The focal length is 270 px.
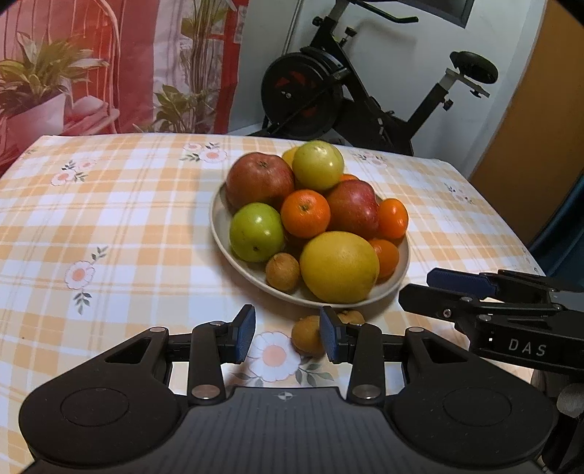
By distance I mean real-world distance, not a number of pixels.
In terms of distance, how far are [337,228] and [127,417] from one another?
8.54 inches

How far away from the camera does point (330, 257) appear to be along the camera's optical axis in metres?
0.19

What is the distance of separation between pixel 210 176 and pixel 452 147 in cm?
131.4

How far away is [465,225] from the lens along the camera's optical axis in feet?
1.17

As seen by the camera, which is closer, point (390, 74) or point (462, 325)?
point (462, 325)

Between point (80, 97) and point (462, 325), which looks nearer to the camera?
point (462, 325)

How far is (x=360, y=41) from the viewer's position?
43.19 inches

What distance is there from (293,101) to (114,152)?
1120 mm

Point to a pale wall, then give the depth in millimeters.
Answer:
[402, 47], 994 millimeters

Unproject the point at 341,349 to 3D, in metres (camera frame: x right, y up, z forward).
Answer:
(0.022, -0.040, 0.100)

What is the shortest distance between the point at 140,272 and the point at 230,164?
0.19 metres

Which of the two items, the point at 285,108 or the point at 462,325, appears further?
the point at 285,108

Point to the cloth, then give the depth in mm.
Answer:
(120, 226), 231 mm

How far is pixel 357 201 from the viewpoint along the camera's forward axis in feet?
0.76

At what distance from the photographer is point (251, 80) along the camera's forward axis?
128.3cm

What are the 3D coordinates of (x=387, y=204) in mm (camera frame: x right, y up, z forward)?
(103, 44, 259)

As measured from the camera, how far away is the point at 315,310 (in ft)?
0.70

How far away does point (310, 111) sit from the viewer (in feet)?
3.99

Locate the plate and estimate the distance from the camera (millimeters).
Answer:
(219,222), 235 millimeters

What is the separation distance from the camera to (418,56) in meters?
0.97
